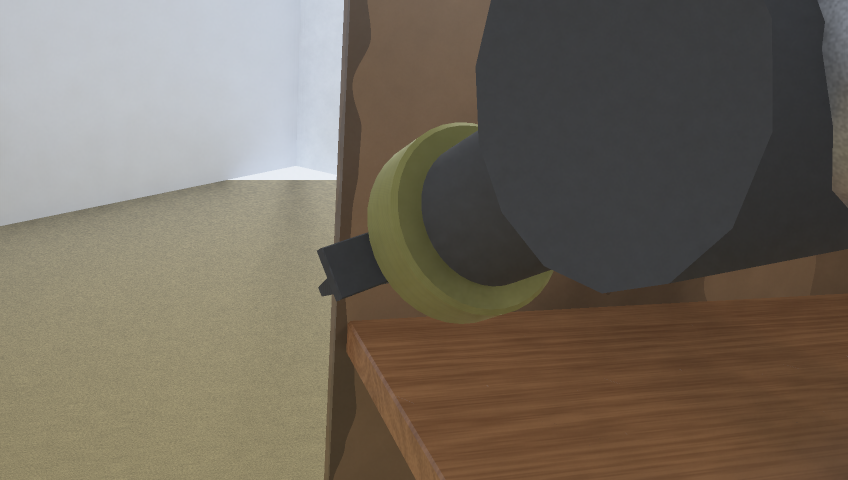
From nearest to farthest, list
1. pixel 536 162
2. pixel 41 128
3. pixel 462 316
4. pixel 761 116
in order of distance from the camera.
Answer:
pixel 761 116
pixel 536 162
pixel 462 316
pixel 41 128

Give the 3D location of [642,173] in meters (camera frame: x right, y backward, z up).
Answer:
(0.052, -0.206, 0.016)

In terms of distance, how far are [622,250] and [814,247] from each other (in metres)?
0.055

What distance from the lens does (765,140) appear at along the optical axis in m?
0.178

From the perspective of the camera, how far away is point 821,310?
2.731ft

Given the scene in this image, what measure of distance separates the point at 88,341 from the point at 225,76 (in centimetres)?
215.1

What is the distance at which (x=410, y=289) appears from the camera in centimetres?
34.9

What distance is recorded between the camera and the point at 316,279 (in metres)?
3.174

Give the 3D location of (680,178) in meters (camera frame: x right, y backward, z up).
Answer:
(0.058, -0.197, 0.014)

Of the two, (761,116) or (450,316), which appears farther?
(450,316)

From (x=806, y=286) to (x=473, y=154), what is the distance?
66.9 cm

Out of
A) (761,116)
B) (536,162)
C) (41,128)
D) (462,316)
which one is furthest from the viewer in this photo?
(41,128)

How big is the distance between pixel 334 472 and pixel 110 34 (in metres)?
3.430

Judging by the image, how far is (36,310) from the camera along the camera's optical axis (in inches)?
107.13

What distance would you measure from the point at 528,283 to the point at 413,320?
0.381 m

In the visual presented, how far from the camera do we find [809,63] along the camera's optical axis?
0.181 meters

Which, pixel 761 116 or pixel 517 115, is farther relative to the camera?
pixel 517 115

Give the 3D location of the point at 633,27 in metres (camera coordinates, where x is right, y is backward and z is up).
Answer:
(0.049, -0.204, 0.050)

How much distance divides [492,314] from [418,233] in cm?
4.5

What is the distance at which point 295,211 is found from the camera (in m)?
4.040

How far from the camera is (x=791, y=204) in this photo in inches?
7.66

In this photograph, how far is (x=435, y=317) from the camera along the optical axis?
0.361 metres
